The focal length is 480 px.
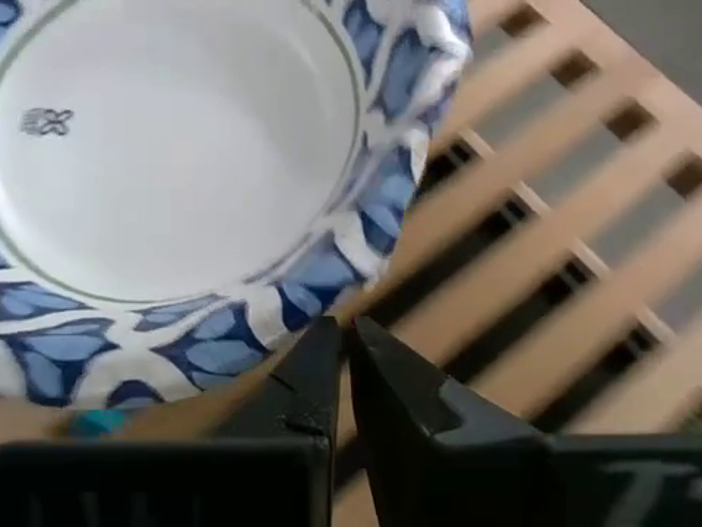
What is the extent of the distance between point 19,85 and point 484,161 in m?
0.144

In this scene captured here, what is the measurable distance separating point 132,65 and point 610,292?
16.0 centimetres

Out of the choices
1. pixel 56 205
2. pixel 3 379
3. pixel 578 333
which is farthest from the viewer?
pixel 578 333

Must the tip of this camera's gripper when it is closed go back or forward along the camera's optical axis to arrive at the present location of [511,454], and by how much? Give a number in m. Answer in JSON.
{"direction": "back", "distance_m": 0.068}

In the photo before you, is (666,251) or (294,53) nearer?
(294,53)

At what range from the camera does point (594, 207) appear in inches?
6.23

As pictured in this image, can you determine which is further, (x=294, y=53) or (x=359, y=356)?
(x=294, y=53)

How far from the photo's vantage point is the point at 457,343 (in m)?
0.142

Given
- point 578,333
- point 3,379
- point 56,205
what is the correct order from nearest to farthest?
point 3,379, point 56,205, point 578,333

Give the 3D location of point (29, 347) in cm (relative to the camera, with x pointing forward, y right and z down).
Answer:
(9.4, -6.7, 1.8)

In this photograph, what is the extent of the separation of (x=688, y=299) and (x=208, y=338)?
14.2 centimetres

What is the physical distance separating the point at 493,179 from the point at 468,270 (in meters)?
0.032

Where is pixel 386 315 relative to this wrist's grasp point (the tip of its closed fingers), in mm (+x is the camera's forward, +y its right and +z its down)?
(36, 10, -4)

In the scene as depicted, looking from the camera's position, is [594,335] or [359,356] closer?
[359,356]

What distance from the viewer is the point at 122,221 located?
0.128 meters

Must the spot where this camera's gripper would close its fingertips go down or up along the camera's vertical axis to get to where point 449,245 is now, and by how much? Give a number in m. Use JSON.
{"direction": "up", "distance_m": 0.025}

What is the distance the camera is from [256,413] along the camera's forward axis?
64 mm

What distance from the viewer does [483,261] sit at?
15.0 cm

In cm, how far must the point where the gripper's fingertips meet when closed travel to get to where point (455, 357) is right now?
4.6

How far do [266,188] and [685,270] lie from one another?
0.426ft

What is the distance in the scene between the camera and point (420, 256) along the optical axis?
0.490 feet

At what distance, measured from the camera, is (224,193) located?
0.132 metres

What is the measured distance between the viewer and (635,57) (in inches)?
6.98

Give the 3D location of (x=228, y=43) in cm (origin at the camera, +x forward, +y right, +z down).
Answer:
(13.8, -3.6, -6.5)

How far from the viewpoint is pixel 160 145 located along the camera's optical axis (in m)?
0.136

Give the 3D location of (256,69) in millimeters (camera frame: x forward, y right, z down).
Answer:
(137, -28, -56)

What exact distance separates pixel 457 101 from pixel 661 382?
0.105 meters
